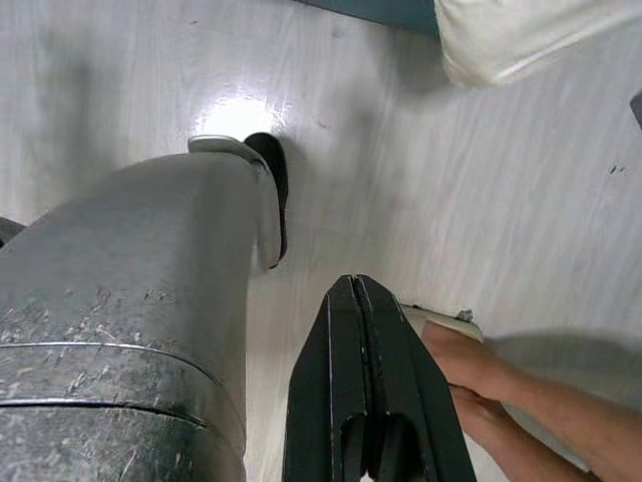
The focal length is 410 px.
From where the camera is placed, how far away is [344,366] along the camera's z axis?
73 mm

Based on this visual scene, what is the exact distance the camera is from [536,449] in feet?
1.841

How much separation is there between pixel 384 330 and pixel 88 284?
77 millimetres

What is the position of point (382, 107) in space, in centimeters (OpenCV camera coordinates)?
(9.4, -18.8, 61.3)

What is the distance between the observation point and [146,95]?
589 millimetres

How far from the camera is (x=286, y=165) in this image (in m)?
0.625

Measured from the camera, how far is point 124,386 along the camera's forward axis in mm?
90

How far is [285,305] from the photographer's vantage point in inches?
27.41

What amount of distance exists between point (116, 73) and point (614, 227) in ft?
2.652

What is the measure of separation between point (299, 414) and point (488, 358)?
0.615 meters

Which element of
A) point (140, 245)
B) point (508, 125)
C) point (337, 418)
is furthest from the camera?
point (508, 125)

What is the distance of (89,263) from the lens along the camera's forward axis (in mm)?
107

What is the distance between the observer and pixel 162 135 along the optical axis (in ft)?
1.982

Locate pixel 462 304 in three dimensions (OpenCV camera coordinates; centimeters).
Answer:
(24.4, 12.3, 69.6)

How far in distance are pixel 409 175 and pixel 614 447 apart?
17.16 inches

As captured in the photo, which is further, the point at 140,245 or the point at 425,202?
the point at 425,202

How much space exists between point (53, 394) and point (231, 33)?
58.3 centimetres

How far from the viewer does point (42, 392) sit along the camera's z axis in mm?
82

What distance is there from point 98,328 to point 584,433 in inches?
24.31

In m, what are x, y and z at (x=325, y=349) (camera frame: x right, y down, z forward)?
(0.001, 0.022, 0.078)

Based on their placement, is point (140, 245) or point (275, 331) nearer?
point (140, 245)

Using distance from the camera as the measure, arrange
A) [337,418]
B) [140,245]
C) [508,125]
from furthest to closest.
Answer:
[508,125], [140,245], [337,418]
